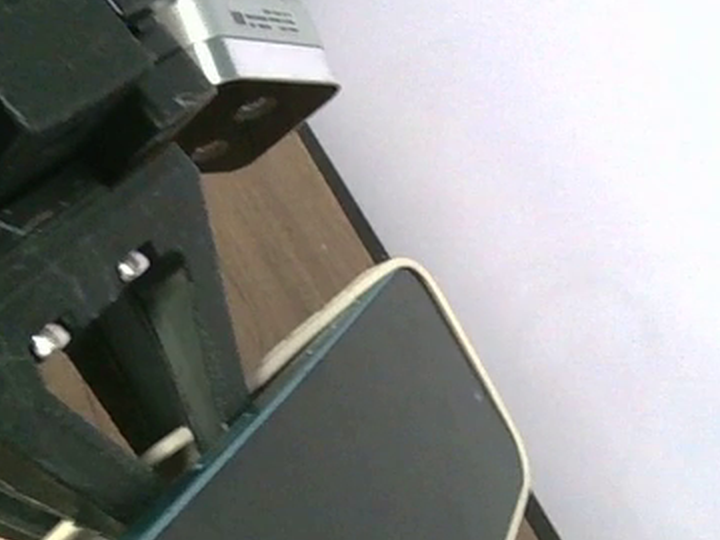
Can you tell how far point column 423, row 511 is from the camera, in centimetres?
~16.6 cm
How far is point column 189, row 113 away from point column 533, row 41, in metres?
~0.463 m
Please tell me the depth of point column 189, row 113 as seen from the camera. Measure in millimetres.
~125 mm
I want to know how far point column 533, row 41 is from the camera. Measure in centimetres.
~54.9 cm
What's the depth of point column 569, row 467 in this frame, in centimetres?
~55.3 cm
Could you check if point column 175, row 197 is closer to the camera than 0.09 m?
No
